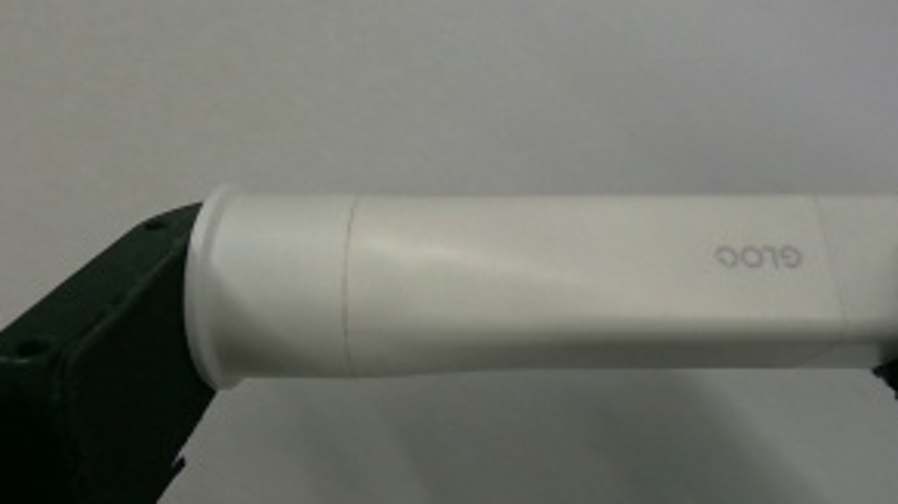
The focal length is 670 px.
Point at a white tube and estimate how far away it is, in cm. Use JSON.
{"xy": [342, 284], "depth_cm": 7.0}
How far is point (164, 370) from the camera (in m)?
0.068
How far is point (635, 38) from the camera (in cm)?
18.2
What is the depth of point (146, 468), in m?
0.065
